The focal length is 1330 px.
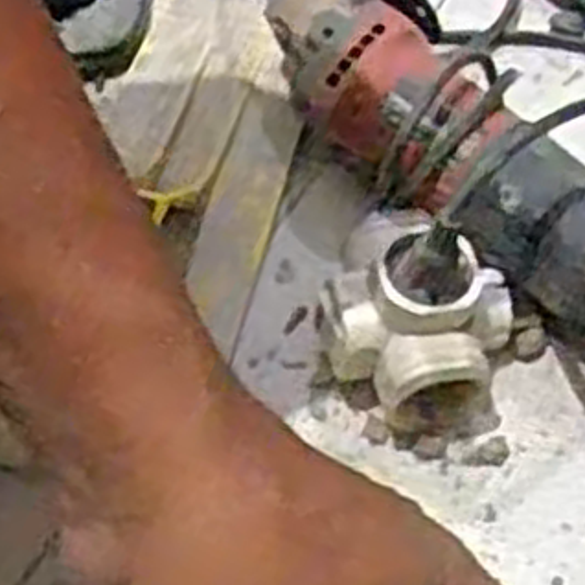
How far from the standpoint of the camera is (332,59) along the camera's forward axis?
0.608m

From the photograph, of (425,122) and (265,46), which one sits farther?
(265,46)

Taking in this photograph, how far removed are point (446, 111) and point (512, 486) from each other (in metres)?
0.165

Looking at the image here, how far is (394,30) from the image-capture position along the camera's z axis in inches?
23.75

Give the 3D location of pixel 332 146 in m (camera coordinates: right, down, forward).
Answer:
(0.019, -0.069, 0.627)

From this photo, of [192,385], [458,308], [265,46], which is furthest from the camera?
[265,46]

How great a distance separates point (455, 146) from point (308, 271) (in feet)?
0.303

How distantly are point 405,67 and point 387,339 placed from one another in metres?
0.126

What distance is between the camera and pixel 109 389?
0.298 meters

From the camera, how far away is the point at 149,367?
0.297 m

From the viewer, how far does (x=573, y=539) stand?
21.77 inches

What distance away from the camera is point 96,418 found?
0.991ft

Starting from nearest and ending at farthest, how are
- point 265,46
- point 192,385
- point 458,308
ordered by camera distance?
point 192,385 → point 458,308 → point 265,46

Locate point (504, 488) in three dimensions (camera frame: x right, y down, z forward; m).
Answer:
(0.092, 0.085, 0.566)

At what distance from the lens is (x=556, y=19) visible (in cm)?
68.8

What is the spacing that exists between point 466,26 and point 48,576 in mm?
350

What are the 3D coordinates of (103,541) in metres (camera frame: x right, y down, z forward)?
(-0.044, 0.058, 0.315)

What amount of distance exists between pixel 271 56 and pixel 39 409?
388 mm

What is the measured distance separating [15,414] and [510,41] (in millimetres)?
433

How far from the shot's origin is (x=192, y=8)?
2.223 ft

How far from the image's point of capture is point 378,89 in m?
0.595
